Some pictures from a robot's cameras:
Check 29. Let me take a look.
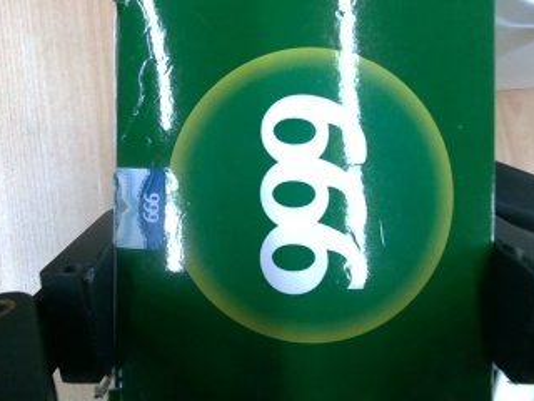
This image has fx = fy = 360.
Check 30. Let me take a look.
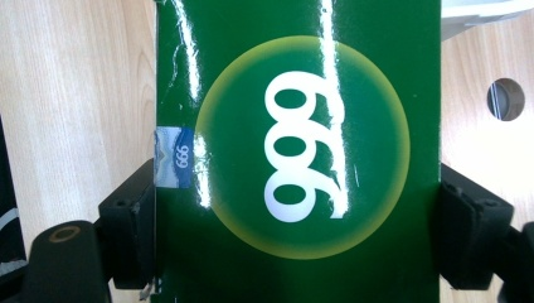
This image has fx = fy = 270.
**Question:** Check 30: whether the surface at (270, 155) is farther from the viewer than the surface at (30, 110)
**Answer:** No.

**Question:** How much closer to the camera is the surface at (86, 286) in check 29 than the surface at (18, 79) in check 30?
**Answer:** 17.8 cm.

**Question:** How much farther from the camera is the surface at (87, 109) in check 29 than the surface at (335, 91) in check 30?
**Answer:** 13.6 cm.

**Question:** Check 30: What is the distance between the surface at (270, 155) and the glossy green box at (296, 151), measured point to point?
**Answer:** Approximately 0.7 cm.

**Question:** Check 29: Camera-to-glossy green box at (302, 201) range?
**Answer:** Approximately 7.3 cm.

